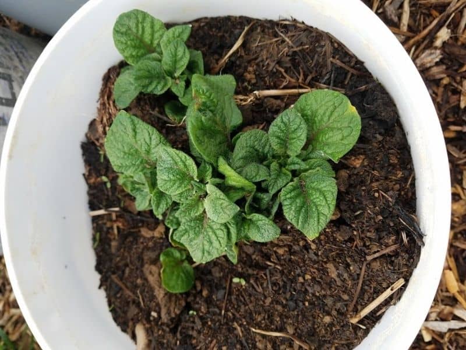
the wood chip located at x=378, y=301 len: 5.3 cm.
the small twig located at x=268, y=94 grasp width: 0.6 cm.
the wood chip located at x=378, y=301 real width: 0.6 cm.
